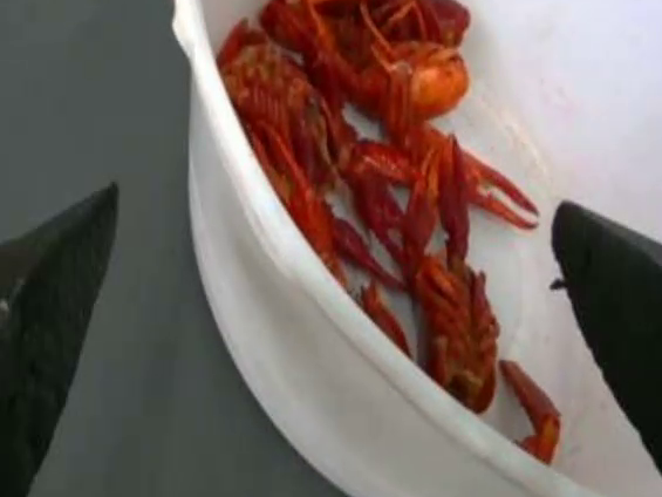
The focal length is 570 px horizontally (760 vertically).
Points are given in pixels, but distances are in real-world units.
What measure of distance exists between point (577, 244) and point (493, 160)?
0.542ft

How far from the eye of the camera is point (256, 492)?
0.607ft

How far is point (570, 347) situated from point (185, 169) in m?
0.169

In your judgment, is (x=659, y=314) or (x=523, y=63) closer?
(x=659, y=314)

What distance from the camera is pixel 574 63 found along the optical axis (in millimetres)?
263

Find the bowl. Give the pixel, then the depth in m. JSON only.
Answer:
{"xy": [573, 8], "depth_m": 0.259}

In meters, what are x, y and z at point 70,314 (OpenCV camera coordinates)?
(-0.049, 0.009, 0.103)

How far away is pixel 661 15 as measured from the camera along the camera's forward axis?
0.802 ft

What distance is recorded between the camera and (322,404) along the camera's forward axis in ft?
0.510

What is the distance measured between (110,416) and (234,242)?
6.0 centimetres

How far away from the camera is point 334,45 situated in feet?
0.789

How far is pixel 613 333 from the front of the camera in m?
0.109

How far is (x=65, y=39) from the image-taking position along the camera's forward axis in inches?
8.65

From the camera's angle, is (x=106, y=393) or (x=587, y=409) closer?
(x=106, y=393)

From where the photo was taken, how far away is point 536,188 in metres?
0.275

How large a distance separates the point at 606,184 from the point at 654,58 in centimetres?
4.4

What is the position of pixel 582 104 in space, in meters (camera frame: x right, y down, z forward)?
(0.113, -0.049, 0.264)
